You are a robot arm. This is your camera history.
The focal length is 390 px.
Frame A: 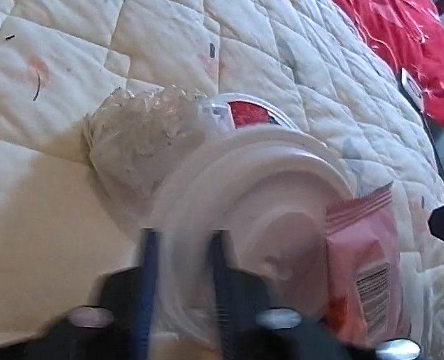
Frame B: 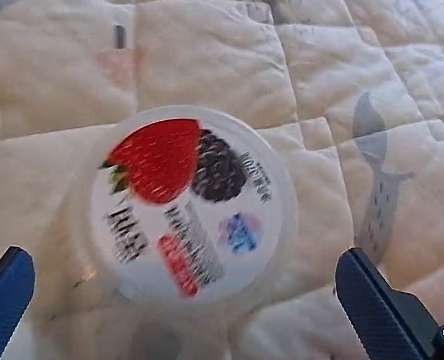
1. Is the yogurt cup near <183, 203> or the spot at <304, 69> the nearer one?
yogurt cup near <183, 203>
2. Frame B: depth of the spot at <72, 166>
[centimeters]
15.4
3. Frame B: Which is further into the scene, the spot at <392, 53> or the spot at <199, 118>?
spot at <392, 53>
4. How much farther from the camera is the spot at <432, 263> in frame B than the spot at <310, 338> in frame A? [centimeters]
9.8
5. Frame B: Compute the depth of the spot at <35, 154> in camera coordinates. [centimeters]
15.0
